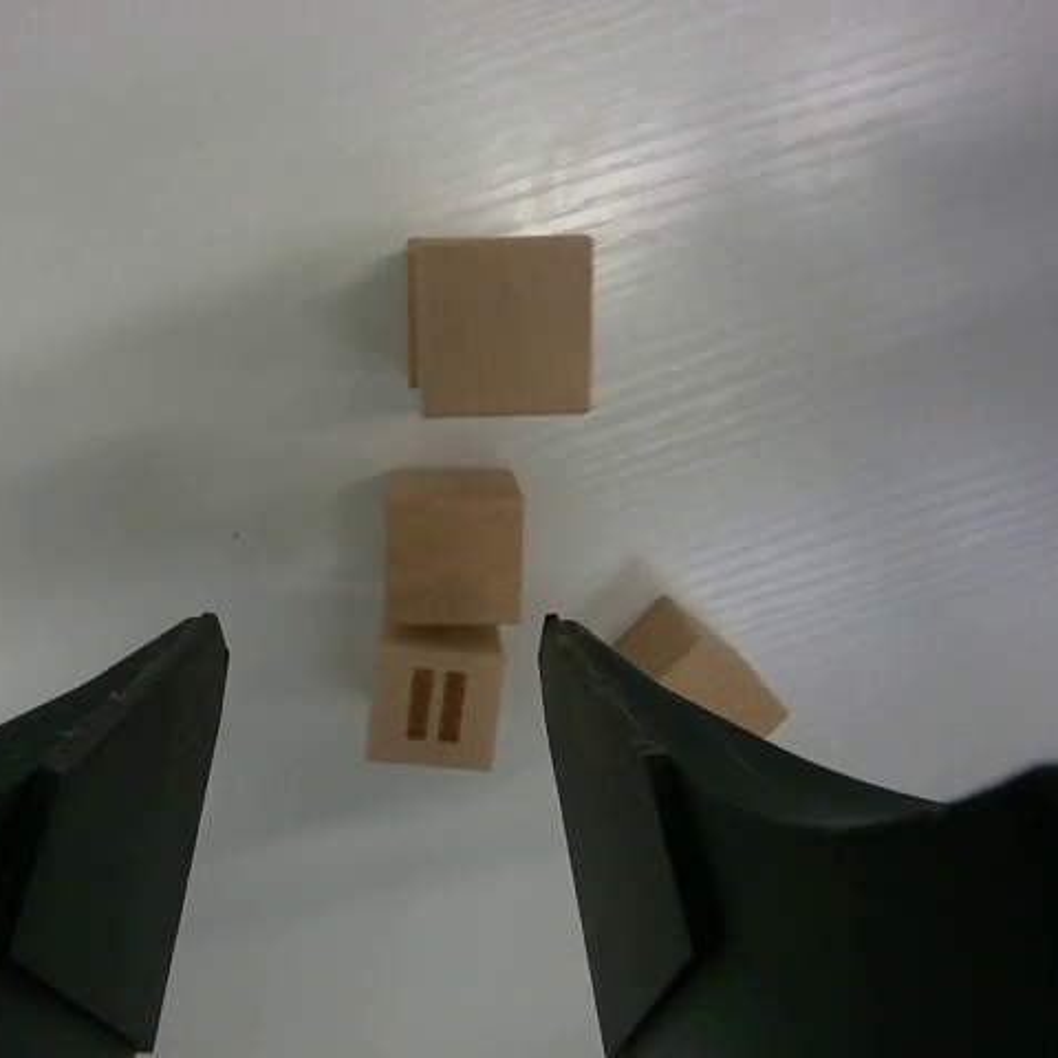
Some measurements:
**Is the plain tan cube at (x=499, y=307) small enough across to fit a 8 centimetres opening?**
Yes

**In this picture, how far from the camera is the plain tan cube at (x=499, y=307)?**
14.5 centimetres

